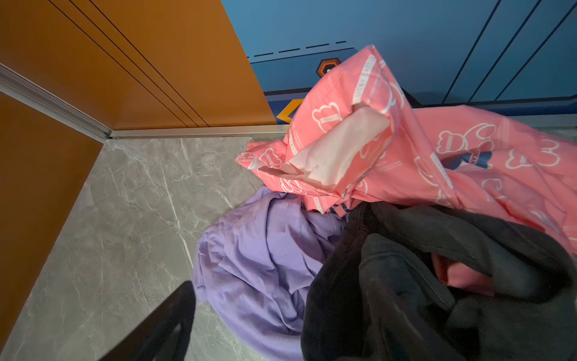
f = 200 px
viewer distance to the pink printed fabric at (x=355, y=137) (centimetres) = 17
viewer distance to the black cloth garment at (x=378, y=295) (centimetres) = 8
